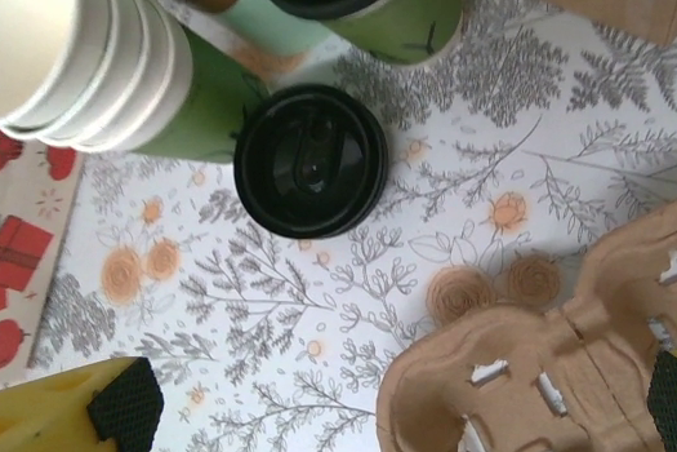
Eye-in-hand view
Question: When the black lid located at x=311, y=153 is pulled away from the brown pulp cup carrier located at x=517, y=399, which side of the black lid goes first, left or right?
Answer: Left.

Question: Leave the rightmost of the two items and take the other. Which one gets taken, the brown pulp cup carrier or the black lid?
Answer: The black lid.

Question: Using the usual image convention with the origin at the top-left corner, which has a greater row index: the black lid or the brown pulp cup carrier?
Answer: The brown pulp cup carrier.

